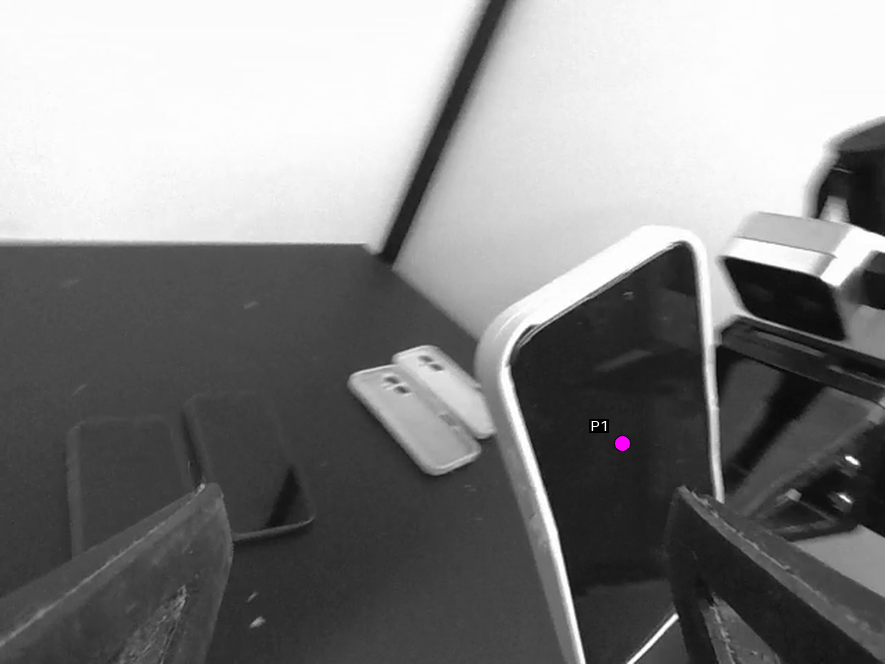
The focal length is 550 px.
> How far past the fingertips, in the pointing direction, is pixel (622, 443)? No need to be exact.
about 6cm
